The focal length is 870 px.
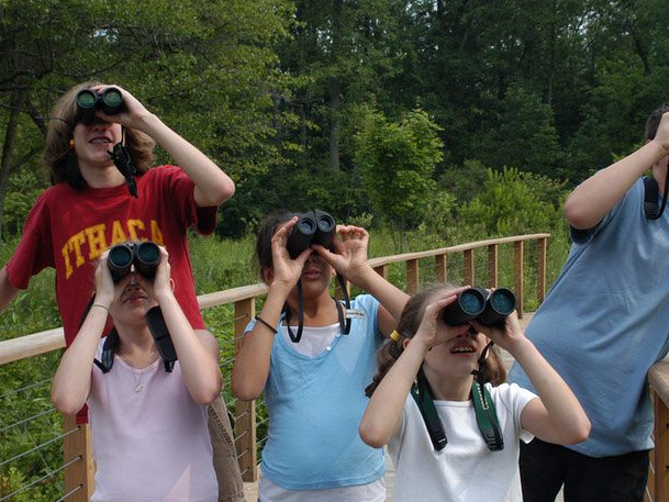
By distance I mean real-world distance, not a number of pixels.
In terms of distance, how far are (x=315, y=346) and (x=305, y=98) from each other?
3270 cm

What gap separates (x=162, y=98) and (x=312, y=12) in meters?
23.8

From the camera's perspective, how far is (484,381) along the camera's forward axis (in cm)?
197

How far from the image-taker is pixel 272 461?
7.20 feet

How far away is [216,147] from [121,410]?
15128 mm

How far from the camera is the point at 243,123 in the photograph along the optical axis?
581 inches

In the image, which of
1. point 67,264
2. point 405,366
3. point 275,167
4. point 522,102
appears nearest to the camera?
point 405,366

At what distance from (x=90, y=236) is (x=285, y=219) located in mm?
517

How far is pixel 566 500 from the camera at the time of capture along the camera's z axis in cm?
231

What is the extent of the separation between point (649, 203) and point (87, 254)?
4.72ft

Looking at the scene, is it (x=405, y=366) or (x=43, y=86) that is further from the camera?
(x=43, y=86)

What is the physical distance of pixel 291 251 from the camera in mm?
2235

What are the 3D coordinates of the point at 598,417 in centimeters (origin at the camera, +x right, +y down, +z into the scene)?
(66, 42, 216)

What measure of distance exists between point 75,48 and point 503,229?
24.7 feet

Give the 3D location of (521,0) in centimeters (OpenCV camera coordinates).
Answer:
(940, -1261, 4339)

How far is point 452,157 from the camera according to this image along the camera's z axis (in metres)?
41.5

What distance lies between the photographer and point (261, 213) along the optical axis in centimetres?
3133

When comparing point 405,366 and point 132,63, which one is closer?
point 405,366

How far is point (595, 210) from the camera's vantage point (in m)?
2.08

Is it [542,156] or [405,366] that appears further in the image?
[542,156]

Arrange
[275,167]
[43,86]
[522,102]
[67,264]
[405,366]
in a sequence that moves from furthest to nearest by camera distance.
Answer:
[522,102] > [275,167] > [43,86] > [67,264] > [405,366]

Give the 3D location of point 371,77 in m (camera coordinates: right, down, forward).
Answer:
(1.53, -7.12, 35.47)

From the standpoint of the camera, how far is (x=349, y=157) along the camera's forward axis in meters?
36.2
